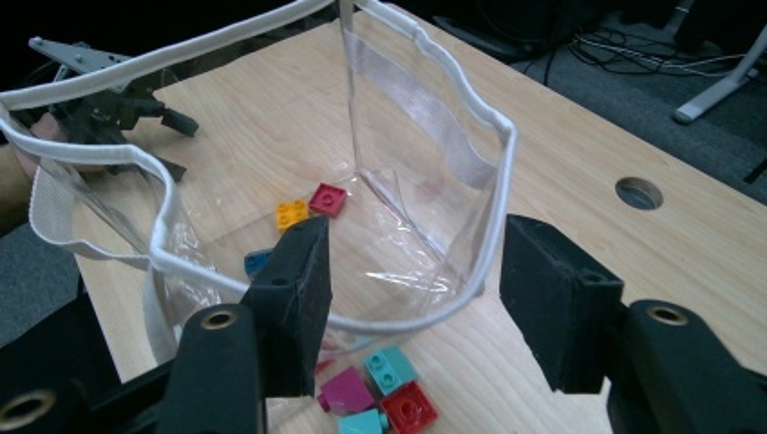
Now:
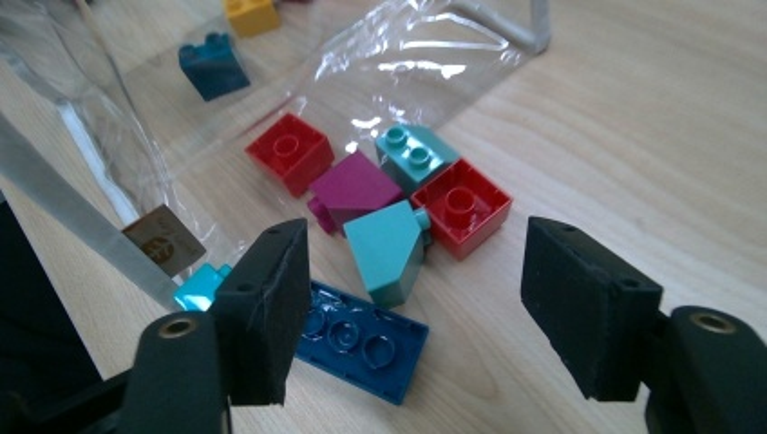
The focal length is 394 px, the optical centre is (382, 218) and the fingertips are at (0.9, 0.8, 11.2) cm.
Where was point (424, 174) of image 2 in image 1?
[389, 391]
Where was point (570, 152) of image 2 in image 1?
[483, 376]
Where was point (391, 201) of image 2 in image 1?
[367, 408]
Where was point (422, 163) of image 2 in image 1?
[389, 385]
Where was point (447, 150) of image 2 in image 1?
[406, 373]
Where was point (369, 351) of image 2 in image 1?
out of view
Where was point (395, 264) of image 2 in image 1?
out of view
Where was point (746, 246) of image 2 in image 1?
out of view
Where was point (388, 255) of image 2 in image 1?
out of view
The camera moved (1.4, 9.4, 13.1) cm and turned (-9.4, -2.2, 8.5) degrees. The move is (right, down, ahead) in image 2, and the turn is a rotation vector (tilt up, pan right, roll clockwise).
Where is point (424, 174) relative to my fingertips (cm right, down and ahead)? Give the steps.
Match in image 1: (389, 391)
Lens distortion: small
Corrected for the turn = (389, 391) rotated by (9.4, 2.2, -8.5) degrees = (423, 315)
Disparity in y = 315 − 174 = 141 px
Pixels from centre = 315 − 218 = 97 px
Depth = (focal length × move down − pixels from centre × move ahead) / disparity = (394 × 9.4 − 97 × 13.1) / 141 = (3703.6 − 1270.7) / 141 = 2432.9 / 141 = 17.3 cm
Right of the camera = (x − centre x) × depth / focal length = (424 − 382) × 17.3 / 394 = 1.8 cm
Down from the camera = (y − centre y) × depth / focal length = (174 − 218) × 17.3 / 394 = -1.9 cm
Offset = (right, down, depth) − fingertips = (1.8, -1.9, 17.3) − (0.9, 0.8, 11.2) = (0.9, -2.7, 6.1) cm
Would closing now pinch that exact spot? no
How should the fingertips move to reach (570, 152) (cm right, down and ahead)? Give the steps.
Match in image 1: (483, 376)
Lens distortion: small
Corrected for the turn = (483, 376) rotated by (9.4, 2.2, -8.5) degrees = (511, 290)
Disparity in y = 290 − 152 = 138 px
Pixels from centre = 290 − 218 = 72 px
Depth = (focal length × move down − pixels from centre × move ahead) / disparity = (394 × 9.4 − 72 × 13.1) / 138 = (3703.6 − 943.2) / 138 = 2760.4 / 138 = 20.0 cm
Right of the camera = (x − centre x) × depth / focal length = (570 − 382) × 20.0 / 394 = 9.5 cm
Down from the camera = (y − centre y) × depth / focal length = (152 − 218) × 20.0 / 394 = -3.4 cm
Offset = (right, down, depth) − fingertips = (9.5, -3.4, 20.0) − (0.9, 0.8, 11.2) = (8.6, -4.2, 8.8) cm
Would closing now pinch that exact spot? no
